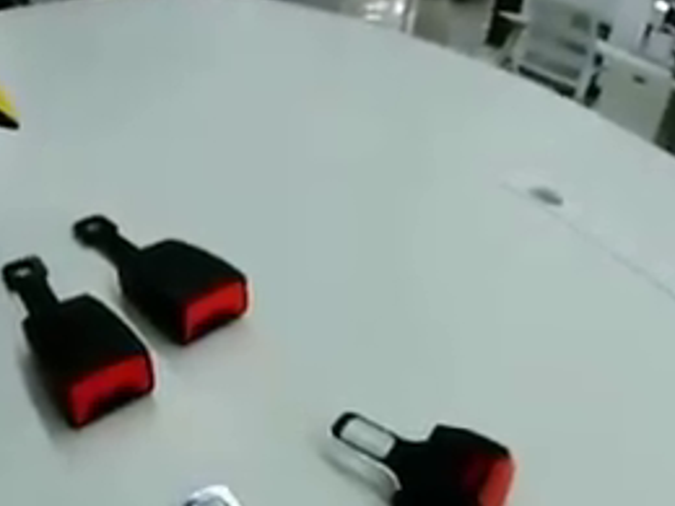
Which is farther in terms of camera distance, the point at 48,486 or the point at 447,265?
the point at 447,265

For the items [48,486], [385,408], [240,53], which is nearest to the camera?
[48,486]

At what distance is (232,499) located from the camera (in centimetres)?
21.7

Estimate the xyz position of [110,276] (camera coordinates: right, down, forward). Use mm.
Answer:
(-148, 12, 341)

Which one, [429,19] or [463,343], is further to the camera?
[429,19]

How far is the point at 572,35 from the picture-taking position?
2.810 metres

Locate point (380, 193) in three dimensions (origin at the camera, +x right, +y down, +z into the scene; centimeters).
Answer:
(3.9, -5.5, 50.3)

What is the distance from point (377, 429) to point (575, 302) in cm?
23.4

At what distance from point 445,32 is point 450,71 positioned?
4311mm

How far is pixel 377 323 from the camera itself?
344mm

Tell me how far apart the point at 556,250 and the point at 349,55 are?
2.151 ft

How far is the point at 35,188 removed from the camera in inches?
16.90

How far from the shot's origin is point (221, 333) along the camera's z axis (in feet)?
1.028

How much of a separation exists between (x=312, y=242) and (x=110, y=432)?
21.5cm

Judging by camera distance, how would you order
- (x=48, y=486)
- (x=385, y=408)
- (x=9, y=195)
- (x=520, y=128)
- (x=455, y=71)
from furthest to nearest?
(x=455, y=71) → (x=520, y=128) → (x=9, y=195) → (x=385, y=408) → (x=48, y=486)

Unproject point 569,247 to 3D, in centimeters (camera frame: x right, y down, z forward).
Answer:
(21.8, -1.1, 48.7)

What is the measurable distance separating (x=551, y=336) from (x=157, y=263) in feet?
0.880

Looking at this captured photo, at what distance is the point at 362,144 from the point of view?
1.974 feet

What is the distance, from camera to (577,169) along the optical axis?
27.02 inches

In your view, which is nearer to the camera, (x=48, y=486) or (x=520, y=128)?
(x=48, y=486)

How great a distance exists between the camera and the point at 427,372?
31.5 cm

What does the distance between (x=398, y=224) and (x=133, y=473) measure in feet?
0.988

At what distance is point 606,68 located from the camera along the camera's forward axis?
8.523 feet
